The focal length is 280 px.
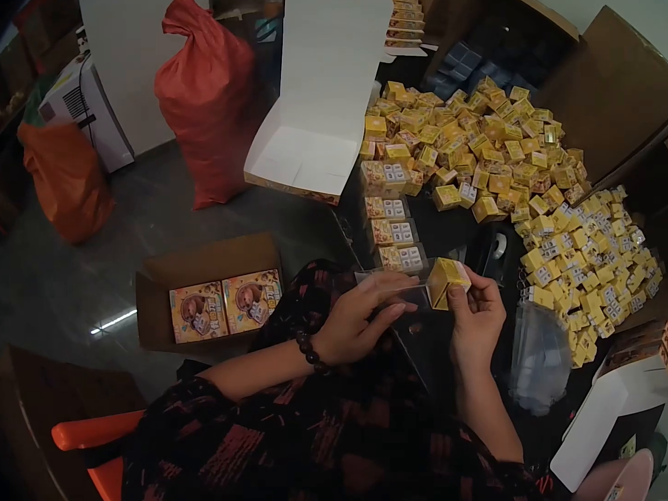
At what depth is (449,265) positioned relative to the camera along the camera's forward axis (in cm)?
32.4

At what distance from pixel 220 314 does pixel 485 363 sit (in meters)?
0.782

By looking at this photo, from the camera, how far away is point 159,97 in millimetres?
684

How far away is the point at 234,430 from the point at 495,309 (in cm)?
31.2

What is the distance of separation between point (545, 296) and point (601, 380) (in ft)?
1.036

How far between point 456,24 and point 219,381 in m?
1.080

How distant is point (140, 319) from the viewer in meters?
0.618

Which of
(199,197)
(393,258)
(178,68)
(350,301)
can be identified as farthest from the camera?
(199,197)

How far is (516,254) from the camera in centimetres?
54.3

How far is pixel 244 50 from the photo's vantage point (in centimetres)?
69.6

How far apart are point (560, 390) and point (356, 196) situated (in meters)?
0.593

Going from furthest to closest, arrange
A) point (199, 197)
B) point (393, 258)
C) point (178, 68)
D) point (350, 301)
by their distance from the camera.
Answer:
point (199, 197), point (178, 68), point (393, 258), point (350, 301)

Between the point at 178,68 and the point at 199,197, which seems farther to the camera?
the point at 199,197

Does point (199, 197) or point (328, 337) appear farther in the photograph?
point (199, 197)

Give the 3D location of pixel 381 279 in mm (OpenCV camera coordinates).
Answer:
(53, 32, 310)

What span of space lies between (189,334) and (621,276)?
4.074 ft

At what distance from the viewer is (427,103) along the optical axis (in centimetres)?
59.7

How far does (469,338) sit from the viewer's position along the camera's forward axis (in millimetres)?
292

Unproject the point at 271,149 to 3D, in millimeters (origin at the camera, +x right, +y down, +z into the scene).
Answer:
(-147, -224, 598)

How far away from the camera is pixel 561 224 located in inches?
19.75

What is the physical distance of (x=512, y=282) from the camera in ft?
1.717

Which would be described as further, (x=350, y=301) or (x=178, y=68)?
(x=178, y=68)

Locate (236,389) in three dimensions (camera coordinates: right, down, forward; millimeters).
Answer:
(-134, 178, 320)
